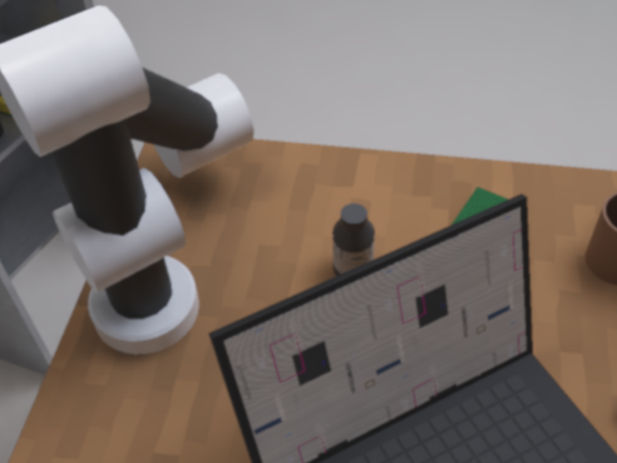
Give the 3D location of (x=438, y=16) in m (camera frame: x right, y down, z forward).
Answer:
(0.373, -0.617, 2.289)

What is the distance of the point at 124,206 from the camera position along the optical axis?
0.742 metres

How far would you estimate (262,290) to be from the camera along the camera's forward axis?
0.933 meters

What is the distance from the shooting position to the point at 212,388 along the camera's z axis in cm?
85.0

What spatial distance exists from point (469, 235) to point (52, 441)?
475 millimetres

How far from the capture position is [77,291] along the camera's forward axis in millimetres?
1692

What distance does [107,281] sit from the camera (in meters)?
0.778

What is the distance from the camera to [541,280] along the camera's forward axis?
0.928 metres

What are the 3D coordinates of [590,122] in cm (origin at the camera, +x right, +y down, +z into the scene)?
(70.1, -27.2, 198.0)

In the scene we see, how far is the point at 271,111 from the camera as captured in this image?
205.0cm

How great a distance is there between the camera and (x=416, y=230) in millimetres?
985

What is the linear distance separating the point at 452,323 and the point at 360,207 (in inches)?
6.97

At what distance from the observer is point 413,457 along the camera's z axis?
778 mm

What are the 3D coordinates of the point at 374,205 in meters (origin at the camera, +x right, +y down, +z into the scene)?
(0.084, -0.034, 1.015)
